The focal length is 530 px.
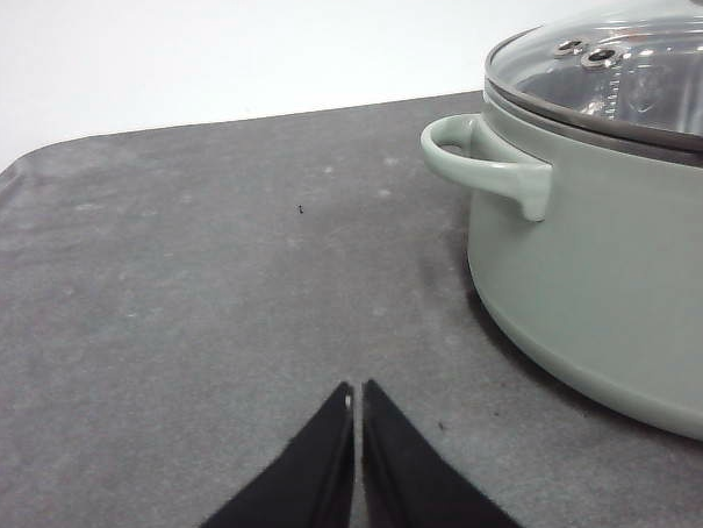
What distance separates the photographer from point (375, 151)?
0.58 meters

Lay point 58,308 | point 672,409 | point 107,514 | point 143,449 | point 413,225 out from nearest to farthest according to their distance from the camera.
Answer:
point 672,409 → point 107,514 → point 143,449 → point 58,308 → point 413,225

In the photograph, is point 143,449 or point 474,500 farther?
point 143,449

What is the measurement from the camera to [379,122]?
2.173ft

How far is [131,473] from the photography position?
0.26 meters

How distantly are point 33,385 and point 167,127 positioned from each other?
489mm

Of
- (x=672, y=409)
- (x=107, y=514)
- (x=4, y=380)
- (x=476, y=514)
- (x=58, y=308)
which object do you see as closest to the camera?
(x=476, y=514)

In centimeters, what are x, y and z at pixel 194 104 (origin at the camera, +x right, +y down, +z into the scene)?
(-20.8, -21.2, 71.1)

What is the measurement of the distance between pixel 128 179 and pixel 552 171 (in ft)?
1.62

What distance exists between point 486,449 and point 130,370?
208 millimetres

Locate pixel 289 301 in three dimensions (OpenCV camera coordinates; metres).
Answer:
(-0.042, 0.026, 0.360)

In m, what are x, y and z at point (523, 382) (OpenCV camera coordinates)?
(0.091, 0.062, 0.277)

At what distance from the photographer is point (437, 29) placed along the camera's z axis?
2.217ft

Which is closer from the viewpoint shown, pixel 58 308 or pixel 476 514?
pixel 476 514

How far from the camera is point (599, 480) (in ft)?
0.74

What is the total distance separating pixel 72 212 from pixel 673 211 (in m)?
0.51

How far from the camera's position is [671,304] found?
0.19 meters

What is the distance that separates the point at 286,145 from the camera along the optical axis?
0.62m

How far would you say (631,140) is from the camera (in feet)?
0.59

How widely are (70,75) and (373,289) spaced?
1.810ft

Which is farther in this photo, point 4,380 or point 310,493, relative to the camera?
point 4,380

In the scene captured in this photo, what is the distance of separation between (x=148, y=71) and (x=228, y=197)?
11.17 inches

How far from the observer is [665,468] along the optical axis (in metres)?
0.23
